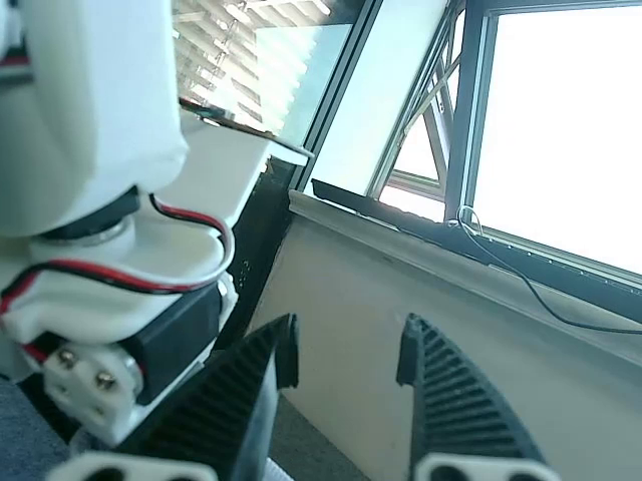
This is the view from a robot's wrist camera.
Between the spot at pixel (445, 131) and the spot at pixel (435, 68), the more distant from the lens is the spot at pixel (445, 131).
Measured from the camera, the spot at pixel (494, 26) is 799 millimeters away.
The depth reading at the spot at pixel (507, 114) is 812 millimeters.
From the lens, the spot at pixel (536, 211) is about 812 millimeters away.
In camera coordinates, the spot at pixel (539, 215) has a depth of 809 millimeters.
